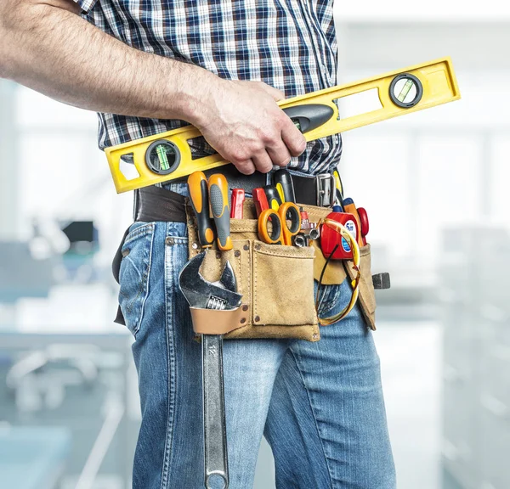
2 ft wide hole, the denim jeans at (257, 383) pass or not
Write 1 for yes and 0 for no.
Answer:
1
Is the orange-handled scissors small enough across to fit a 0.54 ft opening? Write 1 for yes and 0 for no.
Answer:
1
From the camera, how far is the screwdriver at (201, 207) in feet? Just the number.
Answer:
4.6
